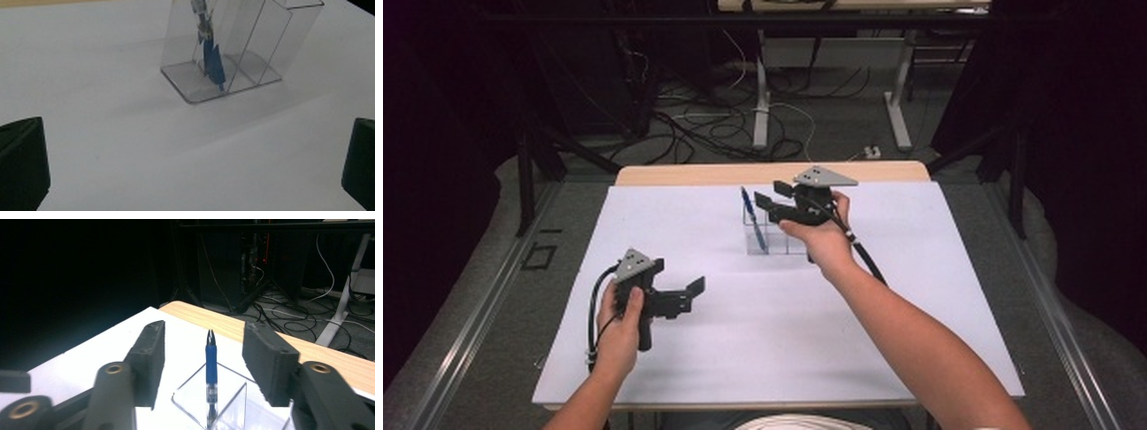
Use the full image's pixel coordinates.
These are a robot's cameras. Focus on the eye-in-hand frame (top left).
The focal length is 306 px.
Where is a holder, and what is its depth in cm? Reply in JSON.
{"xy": [250, 47], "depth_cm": 26.2}
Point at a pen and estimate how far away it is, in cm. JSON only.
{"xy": [208, 41], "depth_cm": 23.5}
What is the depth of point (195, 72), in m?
0.26
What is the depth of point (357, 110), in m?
0.32
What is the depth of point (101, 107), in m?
0.25
